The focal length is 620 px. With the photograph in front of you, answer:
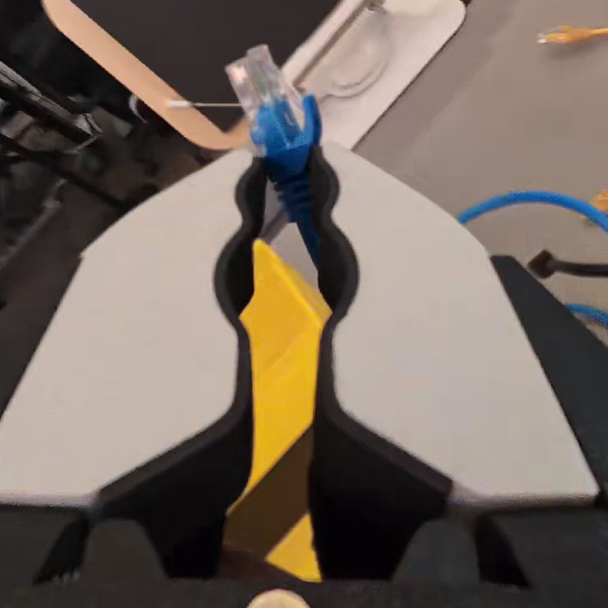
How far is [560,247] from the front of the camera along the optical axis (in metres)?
0.457

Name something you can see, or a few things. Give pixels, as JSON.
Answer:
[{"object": "blue ethernet cord", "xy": [281, 130]}]

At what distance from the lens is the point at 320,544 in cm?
49.2

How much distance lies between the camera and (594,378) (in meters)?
0.079

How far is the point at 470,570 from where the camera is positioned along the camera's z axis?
2.42 inches

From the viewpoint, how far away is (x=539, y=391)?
0.253 feet

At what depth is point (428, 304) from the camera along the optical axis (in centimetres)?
8.7

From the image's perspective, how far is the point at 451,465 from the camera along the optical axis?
70mm

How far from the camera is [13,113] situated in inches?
138.86
